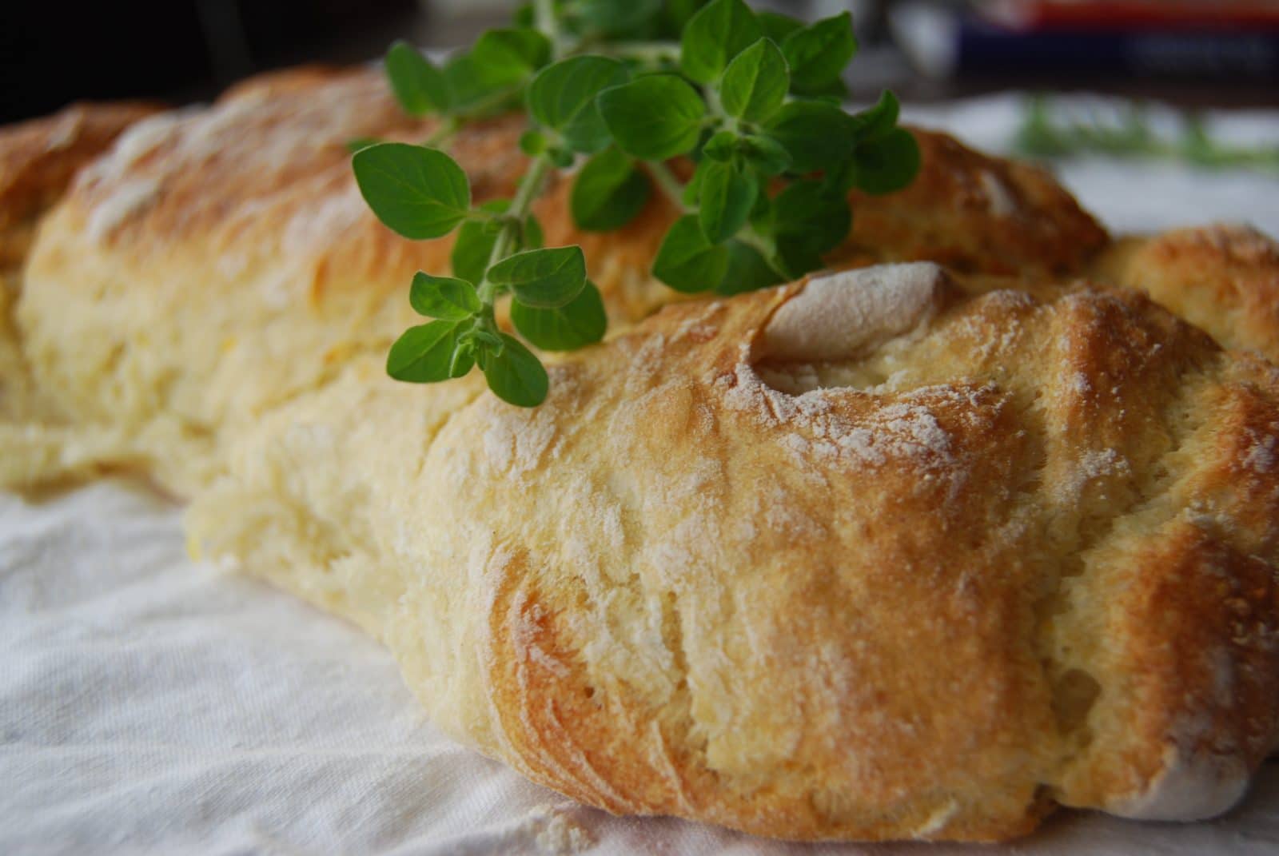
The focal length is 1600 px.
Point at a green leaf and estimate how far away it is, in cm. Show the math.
Location: (413, 189)
Opposite edges: (352, 157), (466, 215)
Size in the image = sqrt((466 - 352)^2 + (215 - 157)^2) = 128 px
Real size ≈ 2.0 cm
Depth = focal length * real size / size in the image = 1600 * 2.0 / 128 = 25.0 cm
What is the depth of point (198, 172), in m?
0.340
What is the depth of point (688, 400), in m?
0.250
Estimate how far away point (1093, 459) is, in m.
0.237
